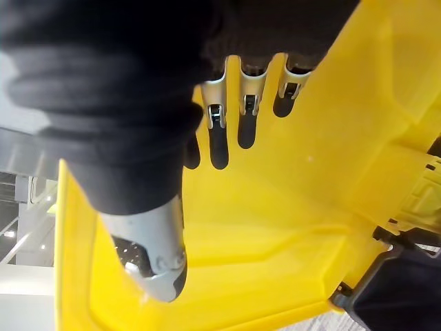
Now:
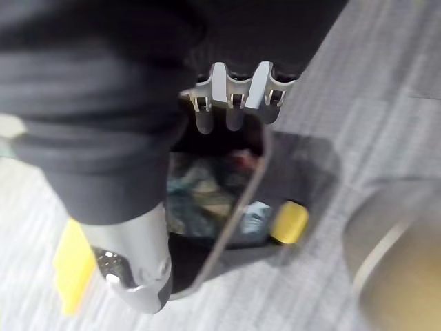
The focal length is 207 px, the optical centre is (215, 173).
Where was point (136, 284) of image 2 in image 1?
on the gripper
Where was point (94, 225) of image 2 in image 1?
on the gripper
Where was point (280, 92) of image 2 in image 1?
on the gripper
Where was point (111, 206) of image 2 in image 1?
on the gripper
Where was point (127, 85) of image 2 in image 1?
on the gripper
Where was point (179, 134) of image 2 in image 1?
on the gripper
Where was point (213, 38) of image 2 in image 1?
on the gripper
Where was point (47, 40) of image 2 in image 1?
on the gripper
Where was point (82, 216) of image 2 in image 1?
on the gripper
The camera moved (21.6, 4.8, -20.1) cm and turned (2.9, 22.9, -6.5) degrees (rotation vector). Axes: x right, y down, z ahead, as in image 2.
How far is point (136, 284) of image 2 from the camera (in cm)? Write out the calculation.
Same point in image 1: it moves with the camera, so can't triangulate
Depth ≈ 7.8 cm
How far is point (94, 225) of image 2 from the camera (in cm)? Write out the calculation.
Same point in image 1: it moves with the camera, so can't triangulate
Depth ≈ 6.2 cm
